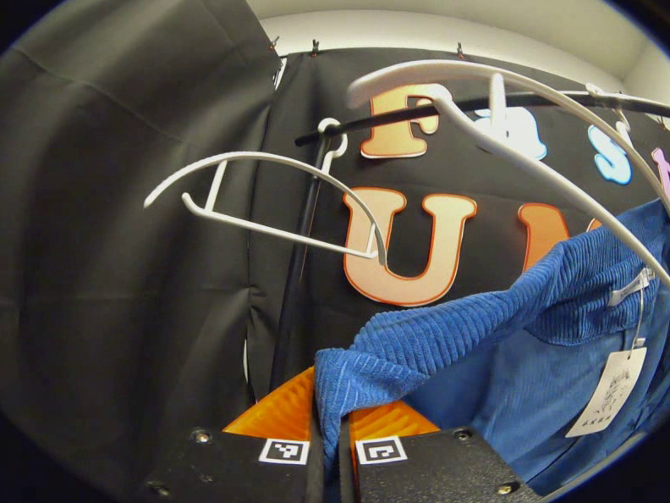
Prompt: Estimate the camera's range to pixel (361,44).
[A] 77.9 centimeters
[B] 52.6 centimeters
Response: A

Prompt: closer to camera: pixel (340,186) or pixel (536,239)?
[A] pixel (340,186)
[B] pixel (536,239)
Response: A

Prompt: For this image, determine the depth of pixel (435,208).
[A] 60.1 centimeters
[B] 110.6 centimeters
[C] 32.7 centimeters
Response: A

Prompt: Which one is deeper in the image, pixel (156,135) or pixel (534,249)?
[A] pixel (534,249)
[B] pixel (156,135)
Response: A

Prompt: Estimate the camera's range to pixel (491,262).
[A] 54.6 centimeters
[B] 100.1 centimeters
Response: A

